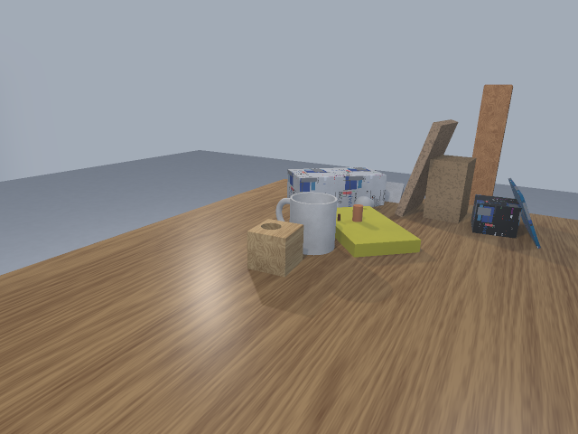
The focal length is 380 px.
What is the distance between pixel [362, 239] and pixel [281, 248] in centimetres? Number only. 15
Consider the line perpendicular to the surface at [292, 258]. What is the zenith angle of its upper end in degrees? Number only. 90
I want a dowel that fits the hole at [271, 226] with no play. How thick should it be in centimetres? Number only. 3
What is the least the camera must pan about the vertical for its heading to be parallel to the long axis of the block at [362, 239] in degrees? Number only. 13
